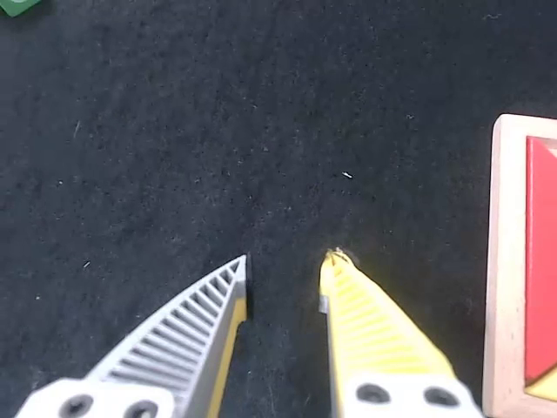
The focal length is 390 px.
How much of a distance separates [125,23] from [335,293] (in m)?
0.191

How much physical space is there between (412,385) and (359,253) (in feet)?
0.279

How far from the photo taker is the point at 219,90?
0.196m

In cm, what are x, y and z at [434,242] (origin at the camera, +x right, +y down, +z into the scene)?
(6.5, 1.5, 15.7)

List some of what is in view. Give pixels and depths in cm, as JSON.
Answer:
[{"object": "tray", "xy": [505, 261], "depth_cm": 14.6}]

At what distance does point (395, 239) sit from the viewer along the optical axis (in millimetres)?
159

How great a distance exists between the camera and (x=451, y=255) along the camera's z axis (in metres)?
0.154

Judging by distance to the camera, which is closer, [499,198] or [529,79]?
[499,198]

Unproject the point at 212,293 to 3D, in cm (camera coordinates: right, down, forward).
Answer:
(-1.6, 2.5, 11.1)

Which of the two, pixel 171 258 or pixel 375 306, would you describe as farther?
pixel 171 258

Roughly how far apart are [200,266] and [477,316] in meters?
0.107

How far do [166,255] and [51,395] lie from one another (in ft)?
0.317

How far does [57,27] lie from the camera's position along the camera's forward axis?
0.224 metres

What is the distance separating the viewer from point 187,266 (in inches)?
6.47

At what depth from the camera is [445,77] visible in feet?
0.604

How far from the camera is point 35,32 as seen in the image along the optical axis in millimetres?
224

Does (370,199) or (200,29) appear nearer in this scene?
(370,199)

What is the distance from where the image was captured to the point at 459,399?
7.3 centimetres
